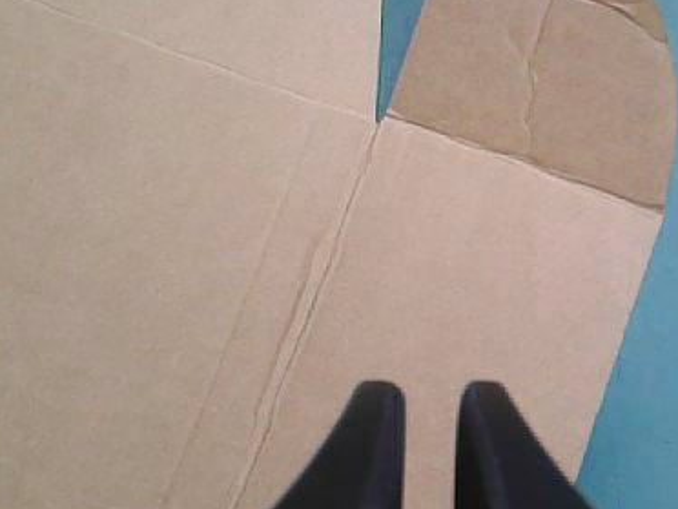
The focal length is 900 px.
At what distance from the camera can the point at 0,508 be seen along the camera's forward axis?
307mm

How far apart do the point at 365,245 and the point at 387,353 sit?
0.036 m

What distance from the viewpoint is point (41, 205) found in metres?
0.318

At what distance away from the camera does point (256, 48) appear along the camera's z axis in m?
0.315

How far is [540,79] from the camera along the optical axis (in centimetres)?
29.9

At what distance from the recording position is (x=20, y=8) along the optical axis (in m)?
0.328

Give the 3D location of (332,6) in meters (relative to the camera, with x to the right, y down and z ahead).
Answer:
(-0.002, -0.087, 0.313)

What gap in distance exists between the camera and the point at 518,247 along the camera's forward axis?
0.294 m

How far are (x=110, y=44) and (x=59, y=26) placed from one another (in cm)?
2.0

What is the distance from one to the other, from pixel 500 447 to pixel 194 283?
0.722ft

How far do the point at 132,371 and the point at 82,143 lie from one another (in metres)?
0.080

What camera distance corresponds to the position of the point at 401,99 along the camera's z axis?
0.305 metres

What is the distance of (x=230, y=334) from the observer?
304mm

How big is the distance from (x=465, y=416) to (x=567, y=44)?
0.221 meters

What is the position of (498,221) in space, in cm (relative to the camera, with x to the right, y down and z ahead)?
(5.3, -1.1, 29.6)

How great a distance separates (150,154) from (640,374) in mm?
179

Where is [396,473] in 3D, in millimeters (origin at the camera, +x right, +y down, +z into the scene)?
(6, 24, 100)

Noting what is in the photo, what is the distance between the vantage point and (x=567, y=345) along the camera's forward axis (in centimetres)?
28.8
